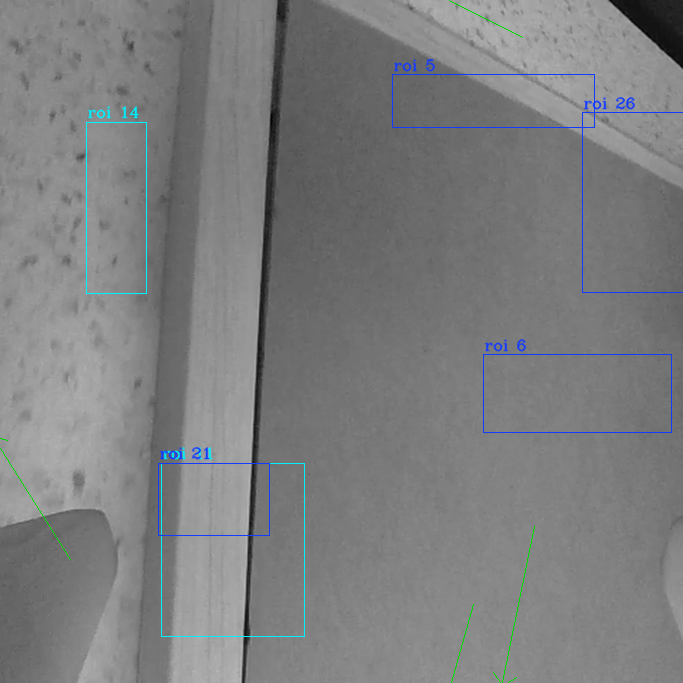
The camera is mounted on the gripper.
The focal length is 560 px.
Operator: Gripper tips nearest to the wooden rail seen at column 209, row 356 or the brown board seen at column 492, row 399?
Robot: The nearer one: the wooden rail.
